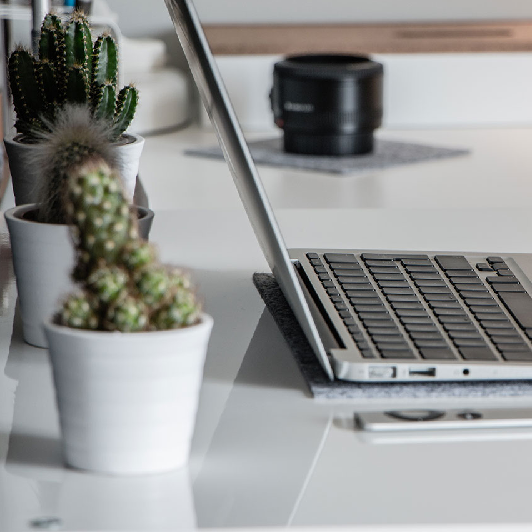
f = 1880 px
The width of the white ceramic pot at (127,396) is 6.5 cm.
